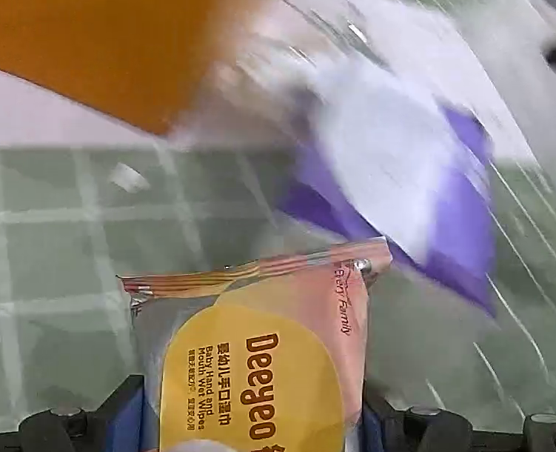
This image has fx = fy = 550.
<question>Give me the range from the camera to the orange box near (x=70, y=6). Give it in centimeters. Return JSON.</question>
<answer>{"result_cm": 25}</answer>
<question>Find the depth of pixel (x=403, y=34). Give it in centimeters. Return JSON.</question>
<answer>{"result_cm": 59}</answer>
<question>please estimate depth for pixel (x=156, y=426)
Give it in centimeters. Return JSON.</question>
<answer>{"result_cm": 13}</answer>
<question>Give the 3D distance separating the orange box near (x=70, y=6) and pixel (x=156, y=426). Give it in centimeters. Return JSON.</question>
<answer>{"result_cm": 22}</answer>
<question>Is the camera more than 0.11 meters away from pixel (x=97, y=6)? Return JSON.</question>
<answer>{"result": true}</answer>
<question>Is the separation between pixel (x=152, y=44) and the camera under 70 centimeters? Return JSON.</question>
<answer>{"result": true}</answer>
